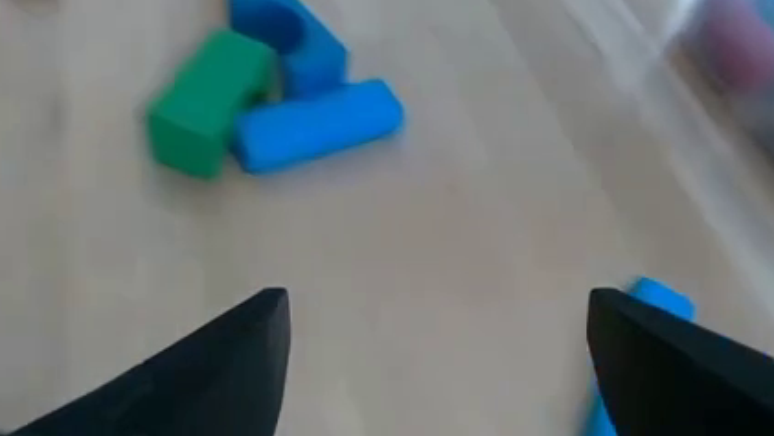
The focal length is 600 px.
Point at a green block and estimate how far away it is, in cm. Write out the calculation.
Location: (219, 85)
Edge pixels: (169, 165), (245, 37)
Size in the image = √((245 - 169)² + (165 - 37)²) = 149 px
Physical size ≈ 6.6 cm
Depth = focal length · physical size / size in the image = 600 · 6.6 / 149 = 26.6 cm
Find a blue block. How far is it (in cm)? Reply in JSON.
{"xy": [273, 17], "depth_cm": 28.1}
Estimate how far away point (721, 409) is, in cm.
7.2
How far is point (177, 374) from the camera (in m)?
0.07
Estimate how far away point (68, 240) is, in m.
0.23
